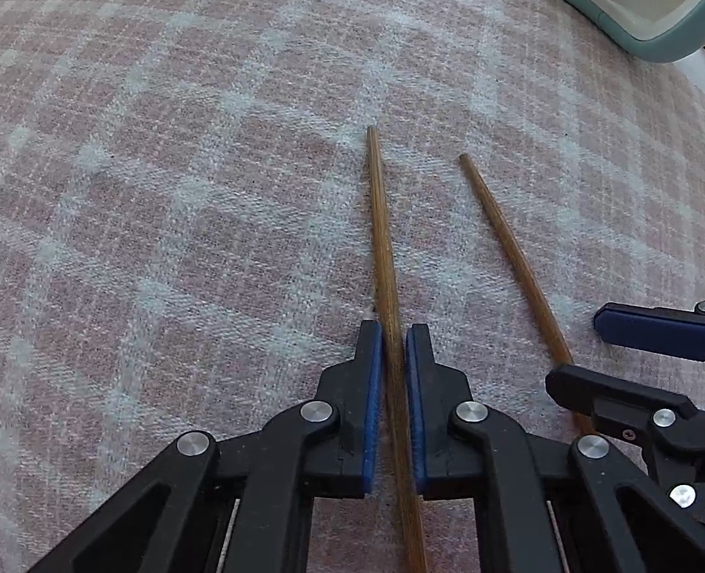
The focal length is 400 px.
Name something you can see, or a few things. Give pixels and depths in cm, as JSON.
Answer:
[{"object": "pink plaid cloth", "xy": [131, 118], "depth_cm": 12.9}]

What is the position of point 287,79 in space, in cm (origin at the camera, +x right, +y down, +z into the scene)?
(-2.8, -8.2, 14.2)

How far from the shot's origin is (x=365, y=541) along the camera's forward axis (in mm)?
116

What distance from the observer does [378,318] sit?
0.131m

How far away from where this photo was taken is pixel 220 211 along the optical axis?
0.421 ft

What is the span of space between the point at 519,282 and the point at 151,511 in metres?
0.139

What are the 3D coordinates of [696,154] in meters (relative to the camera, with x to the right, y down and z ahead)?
(0.237, -0.083, 0.184)

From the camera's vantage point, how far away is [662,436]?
3.03 inches

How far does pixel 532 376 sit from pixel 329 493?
9.6 cm

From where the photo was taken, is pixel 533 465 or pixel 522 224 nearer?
pixel 533 465

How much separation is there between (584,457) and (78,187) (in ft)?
0.570

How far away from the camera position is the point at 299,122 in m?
0.139

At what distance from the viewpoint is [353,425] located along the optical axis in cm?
8.0

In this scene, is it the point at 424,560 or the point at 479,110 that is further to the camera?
the point at 479,110

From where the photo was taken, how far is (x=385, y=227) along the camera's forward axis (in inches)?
5.34

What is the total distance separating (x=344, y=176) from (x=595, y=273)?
114 mm

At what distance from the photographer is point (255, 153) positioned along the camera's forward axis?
13.5 centimetres

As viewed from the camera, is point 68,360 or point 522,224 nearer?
point 68,360
